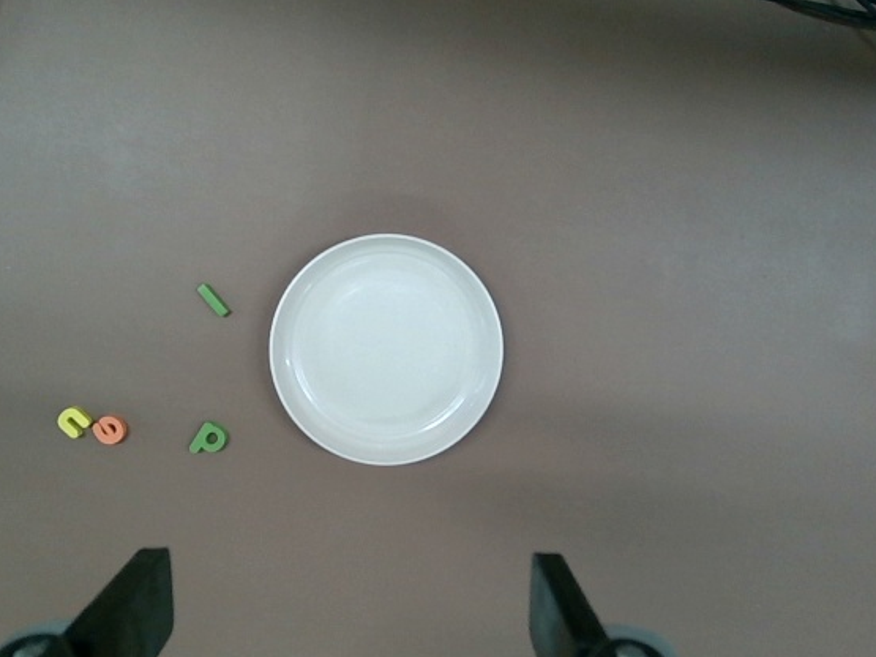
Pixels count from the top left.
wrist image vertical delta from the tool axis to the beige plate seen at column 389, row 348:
Up 1.2cm.
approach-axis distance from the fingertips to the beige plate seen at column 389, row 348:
38.0cm.
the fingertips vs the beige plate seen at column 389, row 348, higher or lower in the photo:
Lower.
